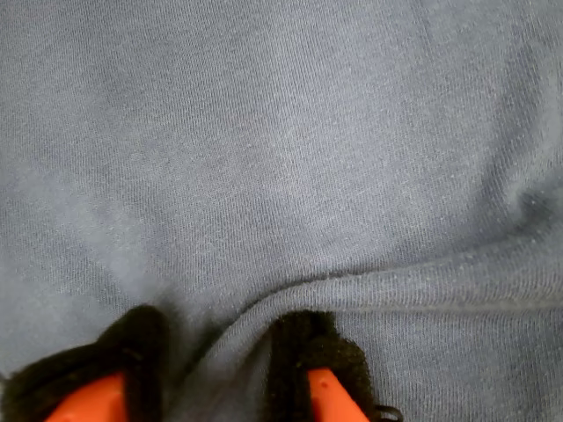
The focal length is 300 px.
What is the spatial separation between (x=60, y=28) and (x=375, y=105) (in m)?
0.121

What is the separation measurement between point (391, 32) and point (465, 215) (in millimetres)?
61

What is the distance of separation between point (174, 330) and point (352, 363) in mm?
59

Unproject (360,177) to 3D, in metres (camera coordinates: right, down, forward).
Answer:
(0.033, -0.011, 0.095)

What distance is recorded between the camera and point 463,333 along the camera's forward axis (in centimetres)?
9.1

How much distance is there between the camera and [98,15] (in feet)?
0.370

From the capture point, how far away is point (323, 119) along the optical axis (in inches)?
3.85

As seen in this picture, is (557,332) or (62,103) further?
(62,103)

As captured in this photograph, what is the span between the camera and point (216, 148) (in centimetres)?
10.4

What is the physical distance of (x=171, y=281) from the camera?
105mm

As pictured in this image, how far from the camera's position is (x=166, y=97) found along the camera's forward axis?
0.108 metres

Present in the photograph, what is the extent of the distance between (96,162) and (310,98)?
81 mm

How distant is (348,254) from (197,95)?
75mm

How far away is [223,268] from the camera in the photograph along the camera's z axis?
101 millimetres

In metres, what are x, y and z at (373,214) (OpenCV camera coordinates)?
(0.037, 0.001, 0.094)

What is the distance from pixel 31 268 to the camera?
114 mm

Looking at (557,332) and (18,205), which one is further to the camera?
(18,205)

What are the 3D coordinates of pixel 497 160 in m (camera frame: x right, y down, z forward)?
(0.070, -0.015, 0.087)

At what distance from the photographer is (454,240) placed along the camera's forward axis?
9.0 cm

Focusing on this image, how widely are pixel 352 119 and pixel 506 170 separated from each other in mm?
46
